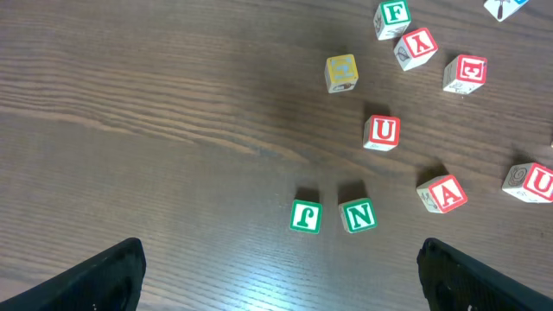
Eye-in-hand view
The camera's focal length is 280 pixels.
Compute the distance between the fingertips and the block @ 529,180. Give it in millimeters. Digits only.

308

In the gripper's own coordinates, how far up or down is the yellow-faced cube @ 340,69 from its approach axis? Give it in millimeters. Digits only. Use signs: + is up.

22

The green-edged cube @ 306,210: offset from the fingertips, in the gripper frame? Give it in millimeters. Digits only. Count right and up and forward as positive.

29, -103, 161

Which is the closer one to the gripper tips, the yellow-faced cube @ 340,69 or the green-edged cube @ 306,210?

green-edged cube

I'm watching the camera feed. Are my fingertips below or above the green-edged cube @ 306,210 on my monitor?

below

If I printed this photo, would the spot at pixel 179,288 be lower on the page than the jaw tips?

yes

